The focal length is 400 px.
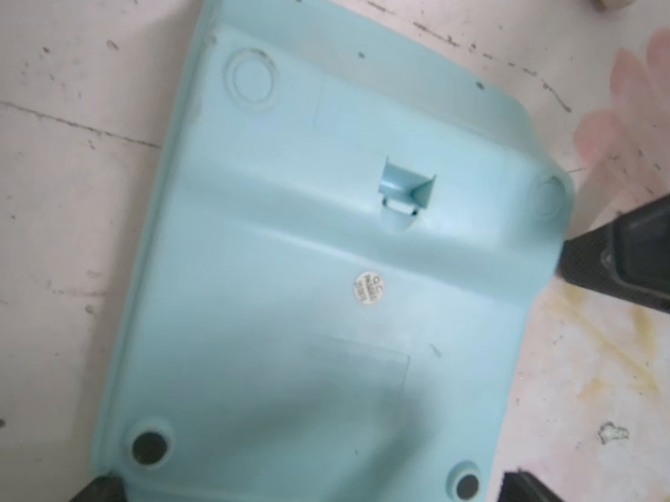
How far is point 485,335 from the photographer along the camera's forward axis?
0.404 ft

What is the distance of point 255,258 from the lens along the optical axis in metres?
0.10

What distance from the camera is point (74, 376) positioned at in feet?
0.32

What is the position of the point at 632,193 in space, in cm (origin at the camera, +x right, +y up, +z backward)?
(13.5, 2.4, -19.3)

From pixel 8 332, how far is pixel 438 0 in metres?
0.17

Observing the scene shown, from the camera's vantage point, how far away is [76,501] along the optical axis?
0.08 m

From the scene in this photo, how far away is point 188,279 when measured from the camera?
9.4 centimetres

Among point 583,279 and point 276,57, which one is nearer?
point 276,57

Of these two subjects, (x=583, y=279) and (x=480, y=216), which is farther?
(x=583, y=279)

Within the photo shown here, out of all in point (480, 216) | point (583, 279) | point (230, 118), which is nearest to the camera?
point (230, 118)

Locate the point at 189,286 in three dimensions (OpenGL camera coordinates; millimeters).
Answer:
(-35, -8, -94)

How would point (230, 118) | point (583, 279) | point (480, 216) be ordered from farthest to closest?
point (583, 279) → point (480, 216) → point (230, 118)

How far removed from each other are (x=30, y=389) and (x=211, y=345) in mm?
47

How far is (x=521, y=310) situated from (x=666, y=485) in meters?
0.13

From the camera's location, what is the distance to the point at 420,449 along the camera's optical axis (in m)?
0.12

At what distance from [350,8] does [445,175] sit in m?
0.07

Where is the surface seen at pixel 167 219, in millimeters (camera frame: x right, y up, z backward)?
(-40, 7, -92)

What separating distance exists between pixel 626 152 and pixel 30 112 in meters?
0.23

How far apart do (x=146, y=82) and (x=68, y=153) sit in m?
0.03

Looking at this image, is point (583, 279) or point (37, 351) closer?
point (37, 351)

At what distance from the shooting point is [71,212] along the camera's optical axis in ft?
0.34

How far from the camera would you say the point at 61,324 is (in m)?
0.10

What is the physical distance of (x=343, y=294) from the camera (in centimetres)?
10.7
